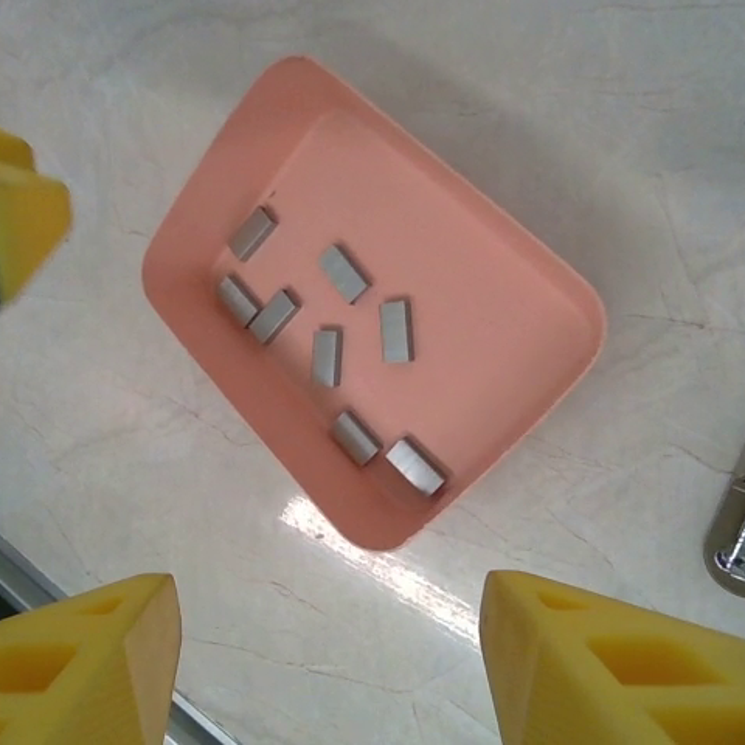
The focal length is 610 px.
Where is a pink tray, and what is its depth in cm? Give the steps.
Location: (508, 322)
Endpoints: (208, 152), (506, 450)
Apparent size = sqrt((506 - 208)^2 + (450 - 152)^2) = 421 px
Physical size ≈ 18.4 cm
Distance from the camera = focal length * physical size / apparent size = 610 * 18.4 / 421 = 26.7 cm
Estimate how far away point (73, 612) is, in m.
0.076
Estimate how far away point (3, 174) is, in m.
0.160
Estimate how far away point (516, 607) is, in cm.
7.6
